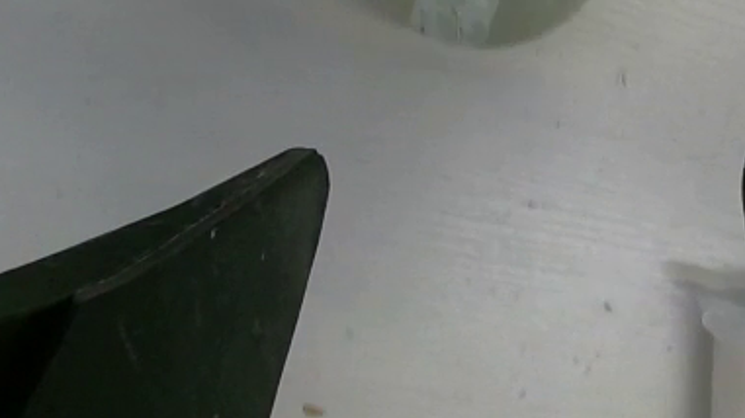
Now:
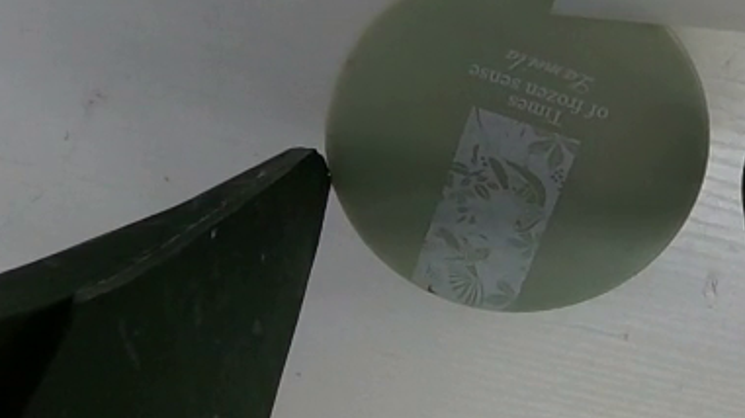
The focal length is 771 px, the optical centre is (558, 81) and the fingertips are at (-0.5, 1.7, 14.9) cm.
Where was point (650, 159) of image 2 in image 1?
out of view
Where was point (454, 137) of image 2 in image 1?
out of view
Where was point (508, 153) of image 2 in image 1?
out of view
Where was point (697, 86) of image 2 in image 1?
out of view
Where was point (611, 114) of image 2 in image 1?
out of view
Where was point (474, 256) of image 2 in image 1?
[455, 0]
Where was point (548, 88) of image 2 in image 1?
out of view
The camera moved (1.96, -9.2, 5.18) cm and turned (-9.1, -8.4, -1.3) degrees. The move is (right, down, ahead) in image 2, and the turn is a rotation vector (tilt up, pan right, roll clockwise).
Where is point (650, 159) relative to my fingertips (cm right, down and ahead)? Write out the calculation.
In image 1: out of view, so can't triangulate
Estimated depth ≈ 15.1 cm
Right of the camera = (x - centre x) * depth / focal length = (650 - 558) * 15.1 / 771 = 1.8 cm
Down from the camera = (y - centre y) * depth / focal length = (159 - 81) * 15.1 / 771 = 1.5 cm
From the fingertips = (right, down, depth) - fingertips = (1.8, 1.5, 15.1) - (-0.5, 1.7, 14.9) = (2.3, -0.2, 0.2) cm
Between the fingers? maybe
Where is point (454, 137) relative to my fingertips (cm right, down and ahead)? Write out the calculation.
In image 1: out of view, so can't triangulate
Estimated depth ≈ 14.8 cm
Right of the camera = (x - centre x) * depth / focal length = (454 - 558) * 14.8 / 771 = -2.0 cm
Down from the camera = (y - centre y) * depth / focal length = (137 - 81) * 14.8 / 771 = 1.1 cm
From the fingertips = (right, down, depth) - fingertips = (-2.0, 1.1, 14.8) - (-0.5, 1.7, 14.9) = (-1.5, -0.6, -0.1) cm
Between the fingers? yes
